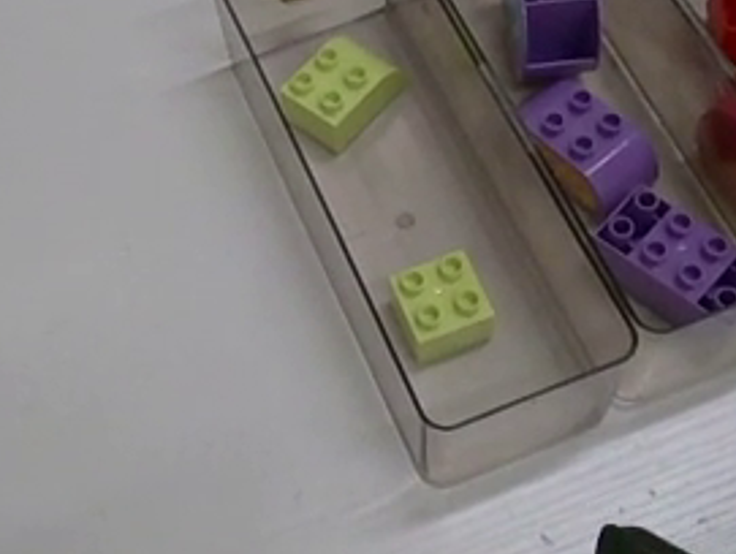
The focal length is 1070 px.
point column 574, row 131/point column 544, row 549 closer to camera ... point column 544, row 549
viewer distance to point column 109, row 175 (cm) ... 47
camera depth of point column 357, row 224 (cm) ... 45
